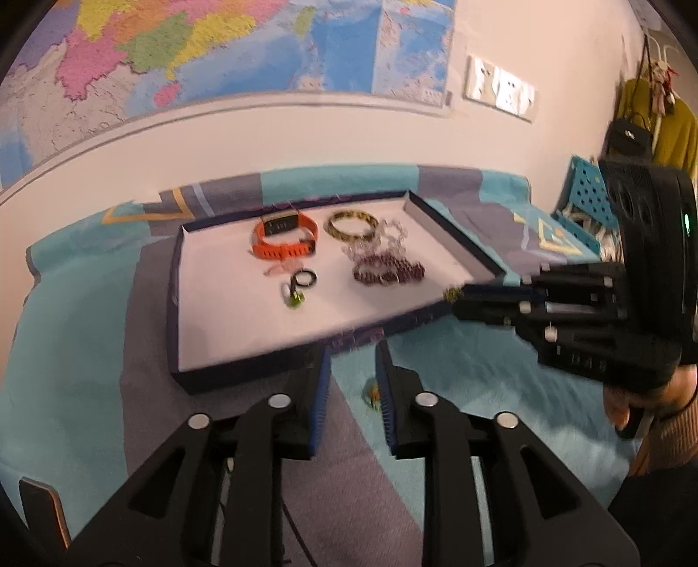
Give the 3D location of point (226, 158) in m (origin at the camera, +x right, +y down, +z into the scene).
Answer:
(-0.166, -0.162, 0.301)

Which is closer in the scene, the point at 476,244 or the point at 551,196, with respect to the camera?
the point at 476,244

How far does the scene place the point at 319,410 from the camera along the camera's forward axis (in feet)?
0.266

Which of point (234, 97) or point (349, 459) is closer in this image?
point (349, 459)

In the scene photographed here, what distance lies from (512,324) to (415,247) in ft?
0.594

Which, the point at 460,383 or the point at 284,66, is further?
the point at 284,66

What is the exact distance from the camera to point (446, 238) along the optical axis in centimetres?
30.7

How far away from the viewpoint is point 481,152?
1.503 ft

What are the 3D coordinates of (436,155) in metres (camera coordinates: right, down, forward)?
(0.151, -0.225, 0.425)

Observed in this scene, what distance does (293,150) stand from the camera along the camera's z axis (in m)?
0.334

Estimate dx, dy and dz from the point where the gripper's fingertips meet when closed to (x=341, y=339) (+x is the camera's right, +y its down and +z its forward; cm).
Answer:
(-0.7, 0.4, 4.5)

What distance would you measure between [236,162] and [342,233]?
0.180m

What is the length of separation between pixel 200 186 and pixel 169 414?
279mm

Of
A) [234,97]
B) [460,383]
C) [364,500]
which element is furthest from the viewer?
[234,97]

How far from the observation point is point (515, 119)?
42.7cm

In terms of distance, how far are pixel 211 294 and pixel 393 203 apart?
0.845 feet

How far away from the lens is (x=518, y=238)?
14.03 inches

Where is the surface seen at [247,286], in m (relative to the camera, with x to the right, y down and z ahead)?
(-0.094, 0.005, 0.229)

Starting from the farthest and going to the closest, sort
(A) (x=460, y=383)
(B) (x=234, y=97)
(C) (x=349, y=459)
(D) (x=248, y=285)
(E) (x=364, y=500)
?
(B) (x=234, y=97) → (D) (x=248, y=285) → (A) (x=460, y=383) → (C) (x=349, y=459) → (E) (x=364, y=500)

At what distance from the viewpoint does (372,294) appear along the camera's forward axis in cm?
24.1

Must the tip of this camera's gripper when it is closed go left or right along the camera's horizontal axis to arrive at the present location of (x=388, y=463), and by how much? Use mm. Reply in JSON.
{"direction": "right", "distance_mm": 23}

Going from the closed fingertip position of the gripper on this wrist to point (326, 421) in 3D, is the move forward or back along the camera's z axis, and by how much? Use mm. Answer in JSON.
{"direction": "forward", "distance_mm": 24}

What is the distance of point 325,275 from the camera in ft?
0.824

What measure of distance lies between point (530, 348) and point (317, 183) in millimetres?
333

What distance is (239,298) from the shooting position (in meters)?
0.218

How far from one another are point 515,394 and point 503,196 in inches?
19.64

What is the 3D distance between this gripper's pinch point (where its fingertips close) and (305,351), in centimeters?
4.9
